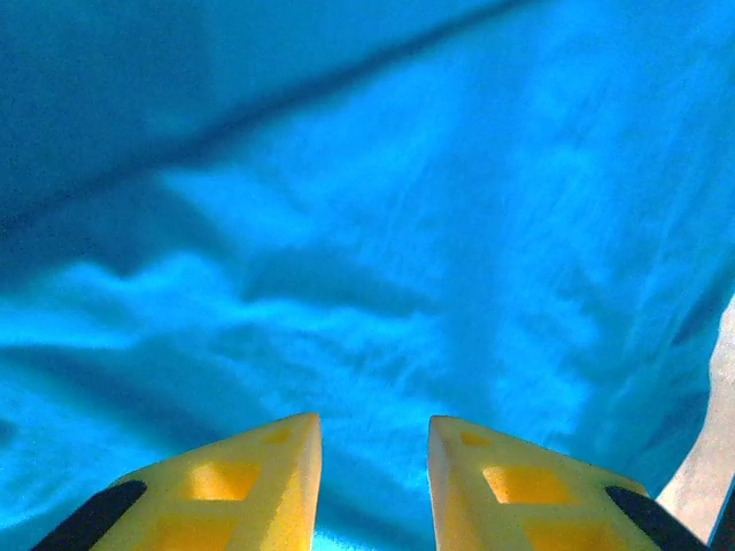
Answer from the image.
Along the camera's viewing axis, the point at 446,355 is 20.5 centimetres out.
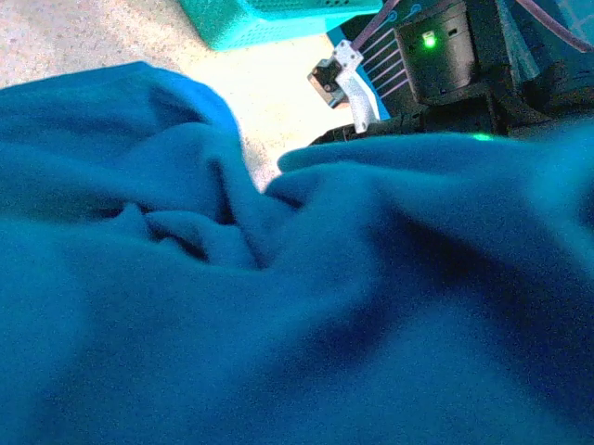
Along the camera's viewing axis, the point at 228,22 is 40.1 centimetres out.
